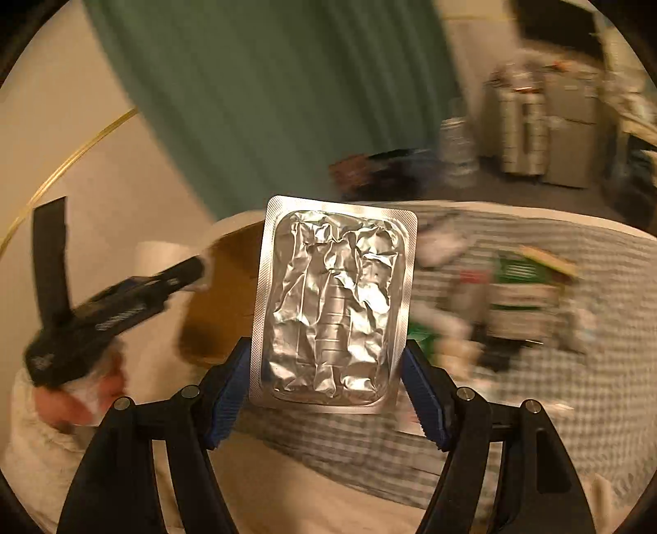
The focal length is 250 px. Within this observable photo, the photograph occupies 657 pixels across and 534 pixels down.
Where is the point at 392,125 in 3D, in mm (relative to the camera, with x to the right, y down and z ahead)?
(519, -1227, 1768)

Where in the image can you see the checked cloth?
(575, 370)

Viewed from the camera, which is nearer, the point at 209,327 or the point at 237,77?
the point at 209,327

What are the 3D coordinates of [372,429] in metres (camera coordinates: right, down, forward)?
(0.060, 0.210, 0.297)

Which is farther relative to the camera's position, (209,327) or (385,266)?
(209,327)

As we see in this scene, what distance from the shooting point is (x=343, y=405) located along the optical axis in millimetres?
107

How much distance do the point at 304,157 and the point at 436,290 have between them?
45.94 inches

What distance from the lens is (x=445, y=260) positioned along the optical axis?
0.41m

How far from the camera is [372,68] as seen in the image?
1.42 meters

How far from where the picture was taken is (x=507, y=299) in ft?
0.78

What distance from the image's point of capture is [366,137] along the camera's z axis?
6.383ft

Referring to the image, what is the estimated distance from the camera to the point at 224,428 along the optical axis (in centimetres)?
7.1

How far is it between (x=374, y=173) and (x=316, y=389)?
1.89 metres

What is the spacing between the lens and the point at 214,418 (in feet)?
0.22

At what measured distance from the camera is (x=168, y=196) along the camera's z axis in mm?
677

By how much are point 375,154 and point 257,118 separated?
4.379 ft

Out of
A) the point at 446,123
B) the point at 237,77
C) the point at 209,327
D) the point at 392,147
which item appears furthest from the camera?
the point at 392,147

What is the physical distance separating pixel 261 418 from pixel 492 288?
0.39 metres
